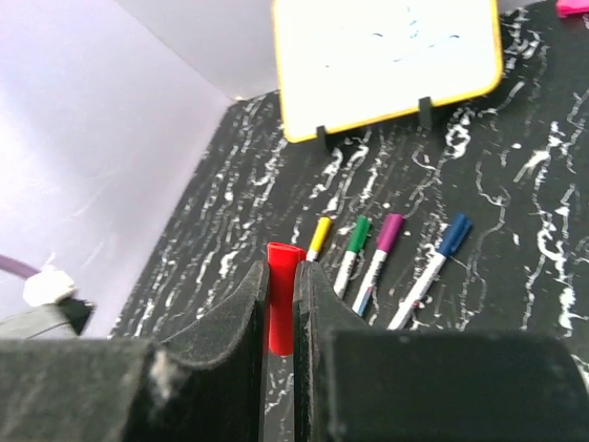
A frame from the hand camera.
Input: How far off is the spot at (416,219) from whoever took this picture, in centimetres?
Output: About 40.0 centimetres from the camera.
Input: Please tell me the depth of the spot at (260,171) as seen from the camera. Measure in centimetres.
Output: Around 65.5 centimetres.
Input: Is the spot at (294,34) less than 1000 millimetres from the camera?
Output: yep
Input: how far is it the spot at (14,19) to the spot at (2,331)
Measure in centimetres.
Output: That's roughly 69.2 centimetres.
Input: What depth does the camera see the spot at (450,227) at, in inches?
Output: The depth is 14.0 inches.
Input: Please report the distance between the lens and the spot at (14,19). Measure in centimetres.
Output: About 66.5 centimetres from the camera.
